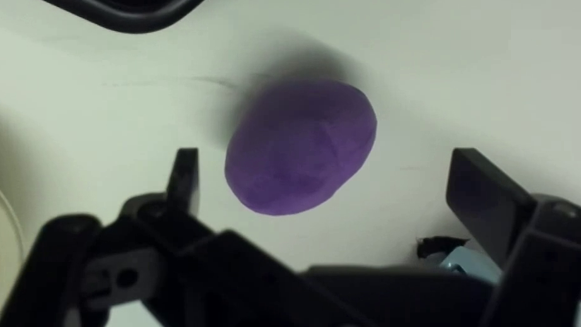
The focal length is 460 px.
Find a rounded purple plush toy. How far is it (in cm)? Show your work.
Pixel: (302, 141)
Edge pixels: (240, 201), (354, 87)
Apparent size = sqrt((354 - 240)**2 + (201 - 87)**2) = 161 px
Actual size ~ 8.6 cm
Distance from the camera = focal length * actual size / apparent size = 460 * 8.6 / 161 = 24.6 cm
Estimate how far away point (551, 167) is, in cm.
34.7
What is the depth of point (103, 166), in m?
0.278
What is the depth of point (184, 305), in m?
0.100
